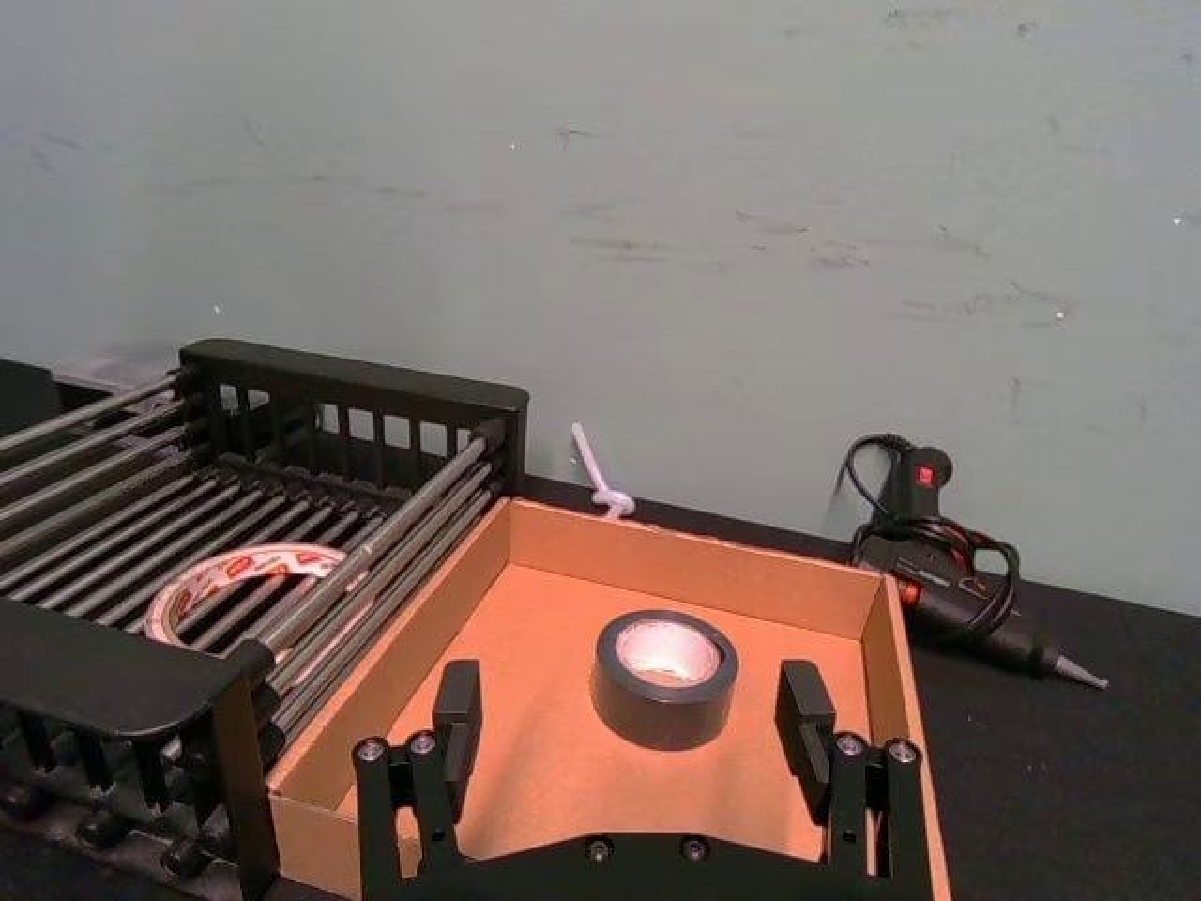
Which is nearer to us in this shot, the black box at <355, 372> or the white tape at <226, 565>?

the white tape

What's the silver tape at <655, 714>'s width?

5.4 centimetres

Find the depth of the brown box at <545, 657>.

33.8 centimetres

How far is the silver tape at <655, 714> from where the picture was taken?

28.2 centimetres

